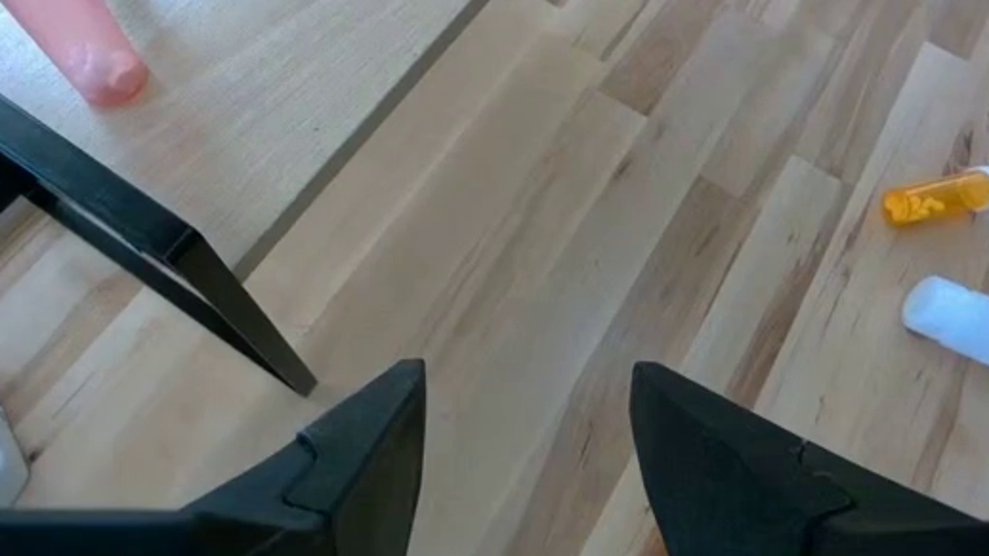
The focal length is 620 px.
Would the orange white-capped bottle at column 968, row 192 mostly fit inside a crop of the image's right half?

yes

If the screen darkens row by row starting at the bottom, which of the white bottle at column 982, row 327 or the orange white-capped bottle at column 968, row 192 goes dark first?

the white bottle

